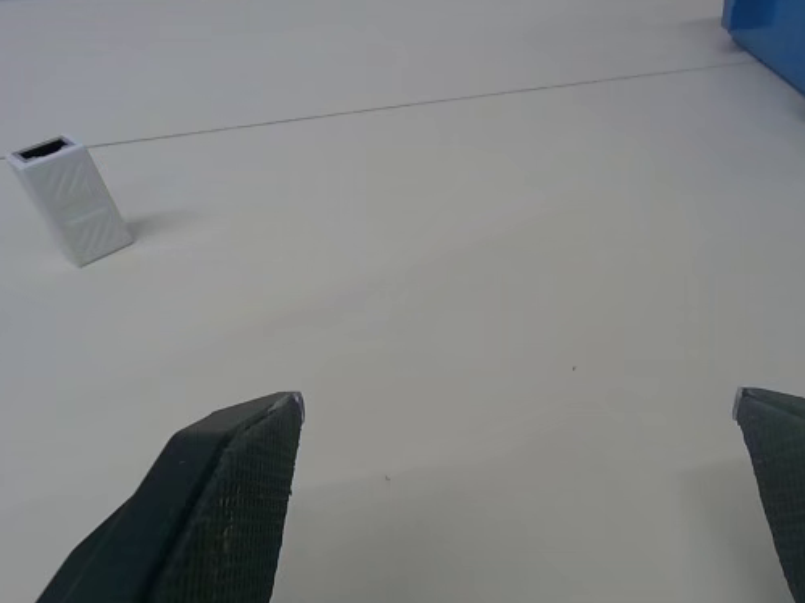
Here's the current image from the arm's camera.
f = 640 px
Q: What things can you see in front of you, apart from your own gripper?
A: A small white hollow rectangular piece and part of a blue object are on a white surface.
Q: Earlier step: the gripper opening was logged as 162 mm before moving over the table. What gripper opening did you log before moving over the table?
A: The logged gripper opening was 162 mm.
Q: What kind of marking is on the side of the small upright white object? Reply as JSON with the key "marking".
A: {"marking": "raised diagonal ridges"}
Q: gripper aperture needed for the white coupler at (70, 203)? Report lengths in centimeters. Number only.
A: 2.1
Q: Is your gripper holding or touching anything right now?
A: No, your gripper's fingers are open with nothing between them.
